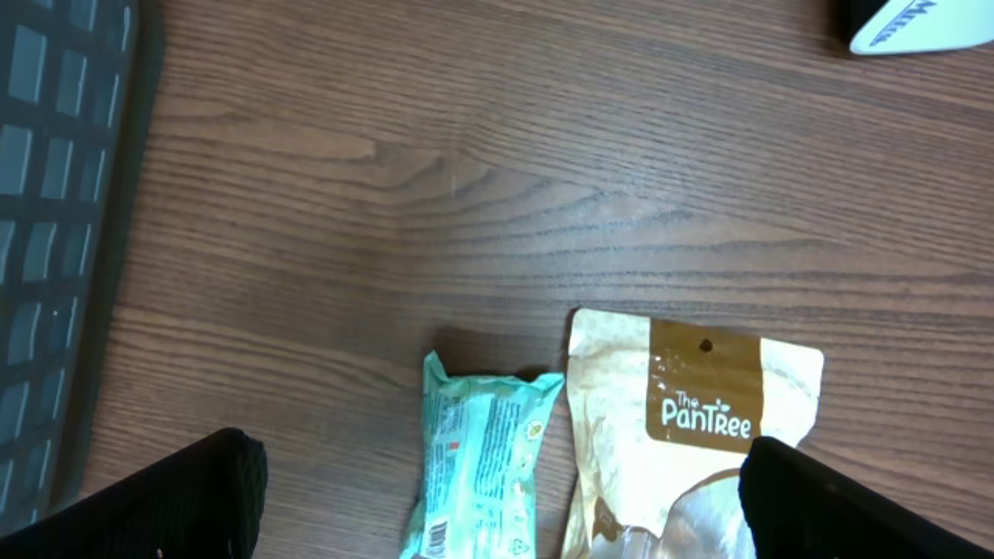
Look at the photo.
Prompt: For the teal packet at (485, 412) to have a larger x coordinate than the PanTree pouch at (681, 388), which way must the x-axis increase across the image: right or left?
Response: left

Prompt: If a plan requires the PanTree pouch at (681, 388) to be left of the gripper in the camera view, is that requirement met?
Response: no

